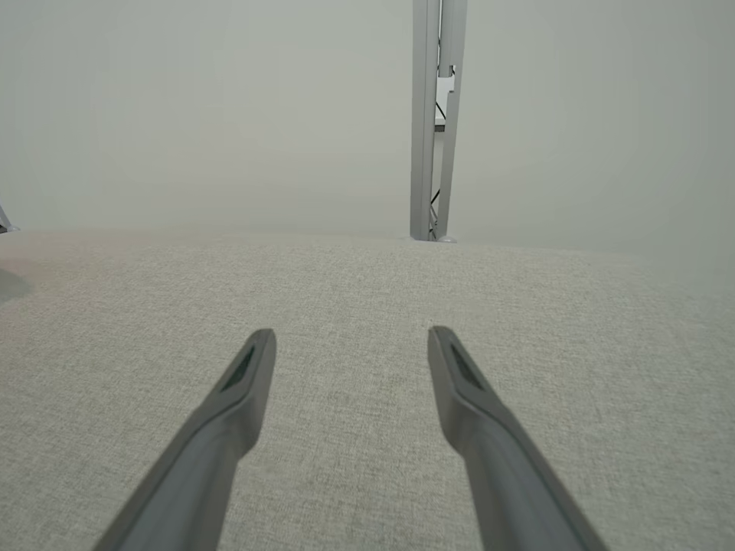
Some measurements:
The scene depth at the bare table @ 347,291 is 29.5cm.
From the viewpoint of this photo, the spot at pixel 553,344 is 23.7cm away.
The nearer to the camera, of the spot at pixel 81,24 and the spot at pixel 41,153, is the spot at pixel 81,24.
